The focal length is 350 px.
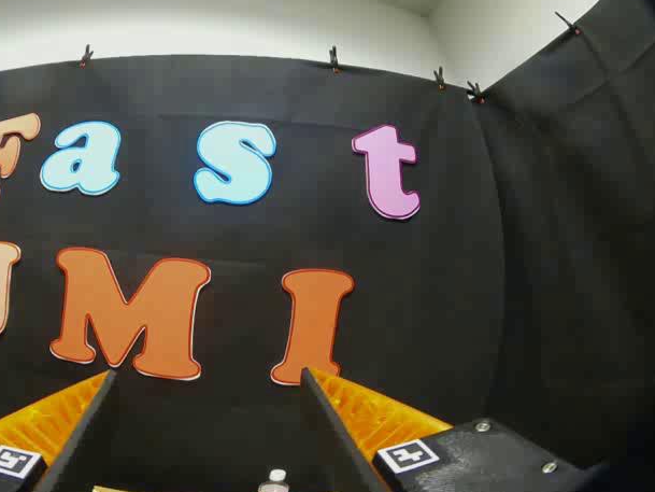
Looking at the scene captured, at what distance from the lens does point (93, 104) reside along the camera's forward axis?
0.709 m

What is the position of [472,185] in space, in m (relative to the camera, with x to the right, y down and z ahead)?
(0.423, -0.179, 0.928)

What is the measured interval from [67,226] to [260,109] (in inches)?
22.85

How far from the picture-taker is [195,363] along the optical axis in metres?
0.646

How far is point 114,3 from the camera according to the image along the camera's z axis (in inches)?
44.23

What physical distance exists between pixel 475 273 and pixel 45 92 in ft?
4.365

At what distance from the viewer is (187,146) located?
0.744 meters

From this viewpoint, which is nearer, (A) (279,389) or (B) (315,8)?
(A) (279,389)

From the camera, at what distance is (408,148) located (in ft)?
2.944

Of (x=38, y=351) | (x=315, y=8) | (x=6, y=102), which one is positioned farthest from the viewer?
(x=315, y=8)

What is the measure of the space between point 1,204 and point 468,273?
1.204 metres

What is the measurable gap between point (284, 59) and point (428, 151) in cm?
49.9

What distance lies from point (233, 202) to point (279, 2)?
5.077 feet

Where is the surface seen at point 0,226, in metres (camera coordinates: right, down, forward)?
(-0.770, -0.045, 0.576)

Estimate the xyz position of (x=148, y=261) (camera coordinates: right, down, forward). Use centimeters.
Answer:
(-36.7, 3.9, 66.4)

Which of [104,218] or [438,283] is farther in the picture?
[438,283]

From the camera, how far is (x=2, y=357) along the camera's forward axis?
1.702 feet

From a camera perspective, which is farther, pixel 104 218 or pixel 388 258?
pixel 388 258

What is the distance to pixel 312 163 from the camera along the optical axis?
2.660 ft

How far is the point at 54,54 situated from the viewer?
38.24 inches

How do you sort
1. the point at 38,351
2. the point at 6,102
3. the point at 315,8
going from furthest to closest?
the point at 315,8 > the point at 6,102 > the point at 38,351

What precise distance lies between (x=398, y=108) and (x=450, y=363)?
2.537ft

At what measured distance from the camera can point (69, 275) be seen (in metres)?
0.604
